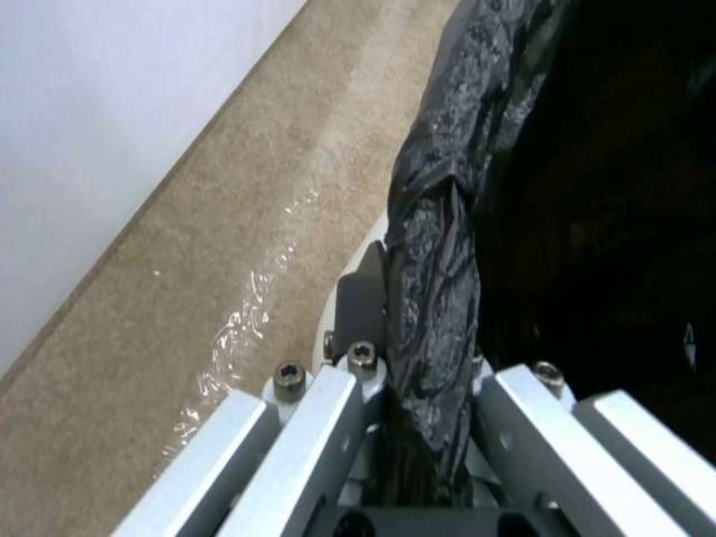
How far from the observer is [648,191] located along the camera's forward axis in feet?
0.597

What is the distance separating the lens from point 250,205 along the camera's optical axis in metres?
0.490

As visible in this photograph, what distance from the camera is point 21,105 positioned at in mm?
260

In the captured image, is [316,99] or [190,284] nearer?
[190,284]

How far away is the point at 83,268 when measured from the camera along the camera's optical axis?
36.1 cm

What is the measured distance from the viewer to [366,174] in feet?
1.903

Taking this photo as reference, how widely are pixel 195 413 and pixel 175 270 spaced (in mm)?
134

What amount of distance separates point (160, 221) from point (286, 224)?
0.496ft

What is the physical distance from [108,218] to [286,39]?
46.7cm

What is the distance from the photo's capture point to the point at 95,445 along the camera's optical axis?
0.315 m

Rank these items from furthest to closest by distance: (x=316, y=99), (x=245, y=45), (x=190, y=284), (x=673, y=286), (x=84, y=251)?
1. (x=316, y=99)
2. (x=245, y=45)
3. (x=190, y=284)
4. (x=84, y=251)
5. (x=673, y=286)

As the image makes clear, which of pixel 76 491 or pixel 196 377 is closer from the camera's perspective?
pixel 76 491

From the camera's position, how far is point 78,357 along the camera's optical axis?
345 mm

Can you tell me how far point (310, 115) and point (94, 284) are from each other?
0.370 m

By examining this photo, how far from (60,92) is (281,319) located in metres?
0.248

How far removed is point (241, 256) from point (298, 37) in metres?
0.441

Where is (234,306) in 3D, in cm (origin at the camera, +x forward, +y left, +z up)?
(41.3, 13.9, -3.3)

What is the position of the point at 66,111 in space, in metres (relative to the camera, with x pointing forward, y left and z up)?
(0.295, 0.238, 0.095)

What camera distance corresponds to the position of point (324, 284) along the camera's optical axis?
1.505ft

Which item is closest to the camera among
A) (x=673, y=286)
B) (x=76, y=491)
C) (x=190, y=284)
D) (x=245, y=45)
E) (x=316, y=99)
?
(x=673, y=286)

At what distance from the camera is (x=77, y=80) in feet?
0.975

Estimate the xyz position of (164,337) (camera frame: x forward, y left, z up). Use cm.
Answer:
(37.6, 20.0, -5.4)

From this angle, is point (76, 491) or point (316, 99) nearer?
point (76, 491)
